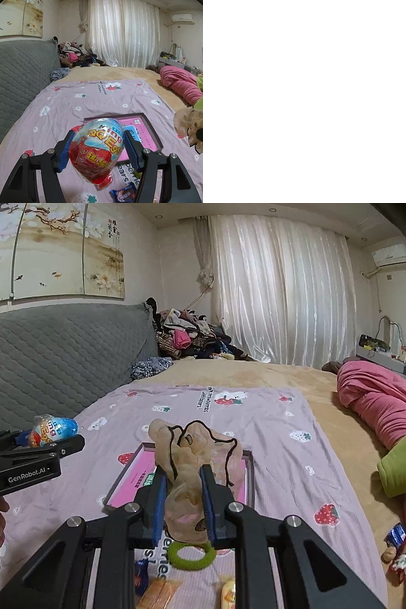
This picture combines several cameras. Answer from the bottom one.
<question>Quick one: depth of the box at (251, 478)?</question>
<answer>Roughly 41.2 cm.</answer>
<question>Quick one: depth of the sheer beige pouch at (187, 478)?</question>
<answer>Roughly 10.6 cm.</answer>
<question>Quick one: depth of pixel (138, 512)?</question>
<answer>Roughly 6.4 cm.</answer>
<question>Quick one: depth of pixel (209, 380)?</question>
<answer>Roughly 112.2 cm.</answer>
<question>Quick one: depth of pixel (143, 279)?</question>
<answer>Roughly 186.4 cm.</answer>
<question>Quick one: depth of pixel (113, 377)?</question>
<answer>Roughly 112.1 cm.</answer>
